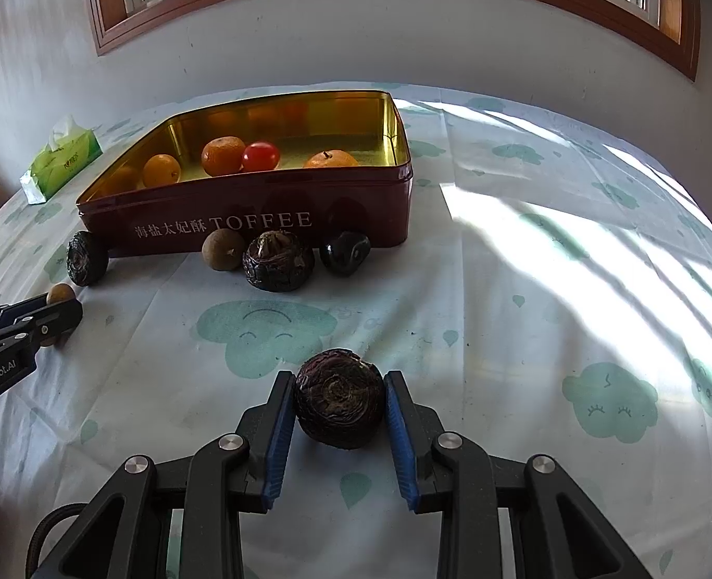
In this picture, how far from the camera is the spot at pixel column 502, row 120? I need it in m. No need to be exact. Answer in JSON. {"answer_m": 0.36}
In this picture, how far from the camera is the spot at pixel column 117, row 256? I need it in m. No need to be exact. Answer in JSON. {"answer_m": 0.19}
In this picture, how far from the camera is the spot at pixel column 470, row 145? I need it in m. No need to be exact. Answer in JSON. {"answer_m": 0.29}
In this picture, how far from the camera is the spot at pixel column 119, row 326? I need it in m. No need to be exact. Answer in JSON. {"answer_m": 0.15}
